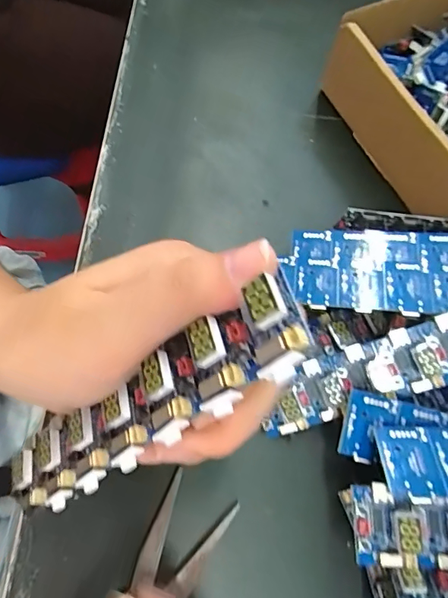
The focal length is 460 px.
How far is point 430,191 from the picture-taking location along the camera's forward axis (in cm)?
27.6

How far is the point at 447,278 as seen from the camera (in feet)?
0.780

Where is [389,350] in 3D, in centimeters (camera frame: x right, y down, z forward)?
(7.6, 2.3, 22.9)

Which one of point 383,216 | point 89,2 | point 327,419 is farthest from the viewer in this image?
point 89,2

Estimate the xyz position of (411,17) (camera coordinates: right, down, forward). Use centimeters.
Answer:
(11.7, -18.1, 30.2)

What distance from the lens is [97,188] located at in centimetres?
27.6

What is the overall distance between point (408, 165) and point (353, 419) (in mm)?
155

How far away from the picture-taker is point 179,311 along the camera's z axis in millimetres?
127

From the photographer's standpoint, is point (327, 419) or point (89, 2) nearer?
point (327, 419)

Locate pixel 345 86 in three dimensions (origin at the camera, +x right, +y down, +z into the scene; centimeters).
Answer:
(7.4, -13.5, 29.6)

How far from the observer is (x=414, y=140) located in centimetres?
26.5

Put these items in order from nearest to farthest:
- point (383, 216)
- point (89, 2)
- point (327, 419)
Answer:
1. point (327, 419)
2. point (383, 216)
3. point (89, 2)

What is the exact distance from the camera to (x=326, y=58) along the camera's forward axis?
0.303 metres

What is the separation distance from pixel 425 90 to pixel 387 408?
0.182m

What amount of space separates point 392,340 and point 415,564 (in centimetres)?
9.1

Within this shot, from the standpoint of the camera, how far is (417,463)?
0.651 feet

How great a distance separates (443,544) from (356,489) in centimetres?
3.6

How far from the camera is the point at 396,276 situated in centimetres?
24.1

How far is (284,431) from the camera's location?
23.4 centimetres

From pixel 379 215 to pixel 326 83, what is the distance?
0.366 feet

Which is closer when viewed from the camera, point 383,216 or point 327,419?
point 327,419

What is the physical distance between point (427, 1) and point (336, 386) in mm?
250
